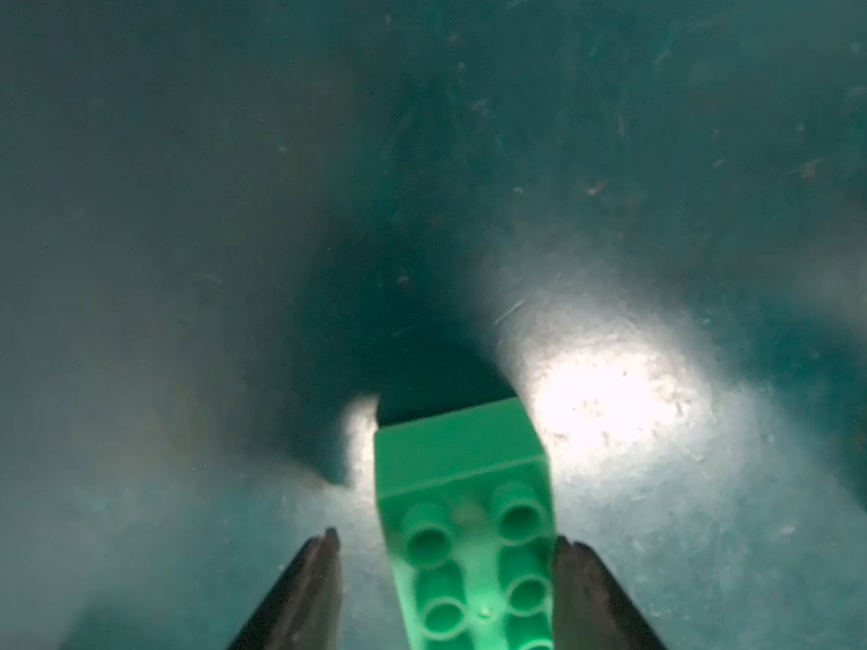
Right now, the long green brick located at (x=470, y=598) is 0.008 metres from the gripper tips.
